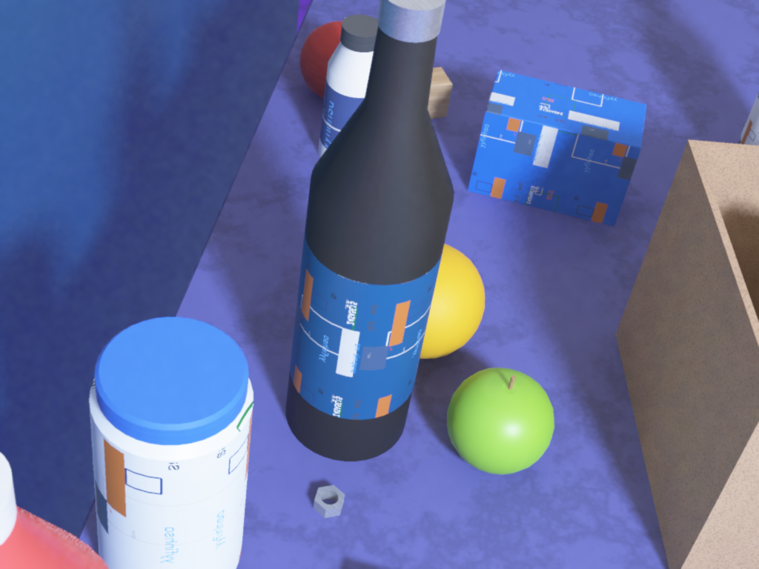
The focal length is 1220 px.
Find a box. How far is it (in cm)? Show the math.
Location: (557, 147)
Edges: (482, 129), (634, 166)
Apparent size = √((634 - 482)² + (166 - 129)²) = 156 px
Physical size ≈ 11.5 cm
Depth = focal length · physical size / apparent size = 1220 · 11.5 / 156 = 89.9 cm
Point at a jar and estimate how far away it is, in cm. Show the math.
Location: (170, 446)
Edges: (92, 443), (249, 443)
Apparent size = 249 - 92 = 157 px
Physical size ≈ 7.5 cm
Depth = focal length · physical size / apparent size = 1220 · 7.5 / 157 = 58.3 cm
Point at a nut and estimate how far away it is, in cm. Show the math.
Location: (331, 495)
Edges: (324, 517), (333, 485)
Apparent size = √((333 - 324)² + (517 - 485)²) = 33 px
Physical size ≈ 2.0 cm
Depth = focal length · physical size / apparent size = 1220 · 2.0 / 33 = 73.9 cm
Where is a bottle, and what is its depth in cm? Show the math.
Location: (372, 251)
Edges: (306, 221), (445, 236)
Apparent size = √((445 - 306)² + (236 - 221)²) = 140 px
Physical size ≈ 7.4 cm
Depth = focal length · physical size / apparent size = 1220 · 7.4 / 140 = 64.5 cm
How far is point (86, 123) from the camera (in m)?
1.036
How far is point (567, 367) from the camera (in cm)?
82.0
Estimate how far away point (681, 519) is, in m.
0.699
